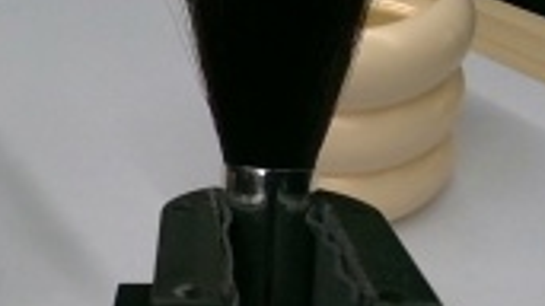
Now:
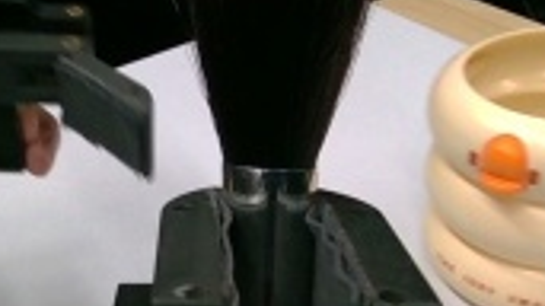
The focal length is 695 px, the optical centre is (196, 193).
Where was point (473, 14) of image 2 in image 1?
out of view
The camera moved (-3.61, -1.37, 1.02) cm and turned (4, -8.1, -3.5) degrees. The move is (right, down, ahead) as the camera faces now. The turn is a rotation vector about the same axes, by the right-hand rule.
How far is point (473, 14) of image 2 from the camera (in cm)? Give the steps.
Match in image 1: out of view, so can't triangulate
Estimated depth ≈ 58.3 cm
